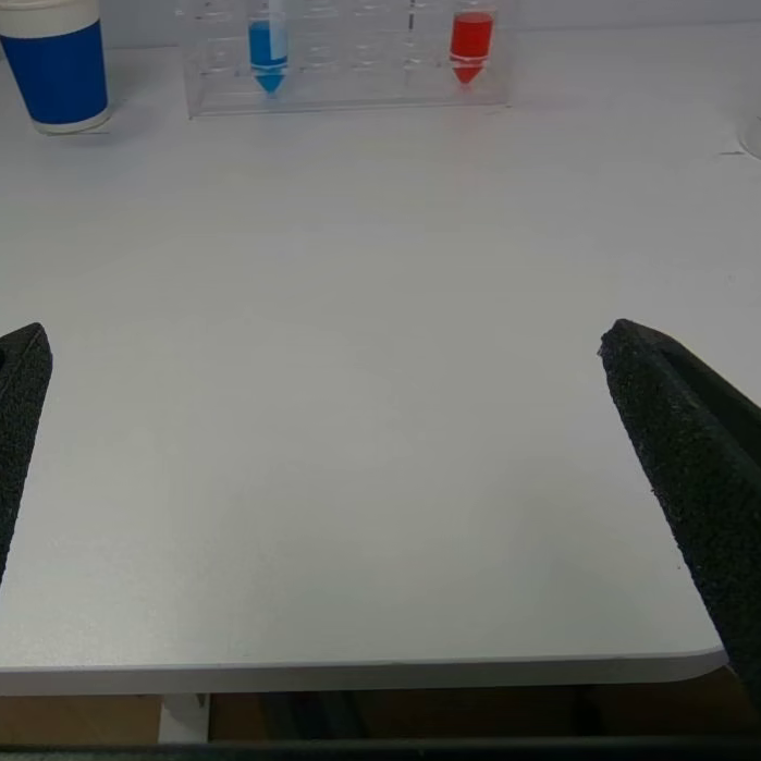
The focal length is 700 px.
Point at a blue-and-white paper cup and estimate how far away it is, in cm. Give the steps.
Position in the image: (47, 24)
Endpoints: (6, 58), (103, 50)
Size in the image = sqrt((103 - 6)^2 + (58 - 50)^2) = 97 px
Physical size: about 6.6 cm
Distance from the camera = focal length * physical size / size in the image = 700 * 6.6 / 97 = 47.6 cm
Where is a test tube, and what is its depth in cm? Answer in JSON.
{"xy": [269, 22], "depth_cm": 53.1}
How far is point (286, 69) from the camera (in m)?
0.56
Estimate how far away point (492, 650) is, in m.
0.21
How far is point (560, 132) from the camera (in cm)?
48.5
